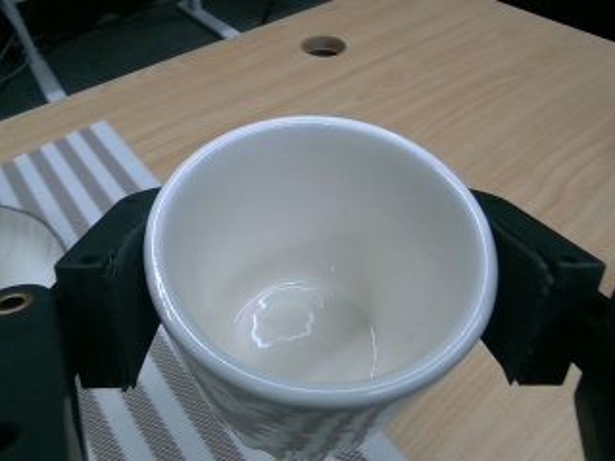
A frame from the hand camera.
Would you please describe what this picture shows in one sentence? Two dark gripper jaws are on either side of an empty white cup above a light wooden table with a striped mat.
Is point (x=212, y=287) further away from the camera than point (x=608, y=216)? No.
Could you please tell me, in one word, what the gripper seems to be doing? Grasping
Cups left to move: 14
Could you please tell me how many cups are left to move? 14 cups
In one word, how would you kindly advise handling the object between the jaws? Gently
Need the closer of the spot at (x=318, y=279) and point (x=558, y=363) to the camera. point (x=558, y=363)
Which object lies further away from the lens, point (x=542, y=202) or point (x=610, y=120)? point (x=610, y=120)
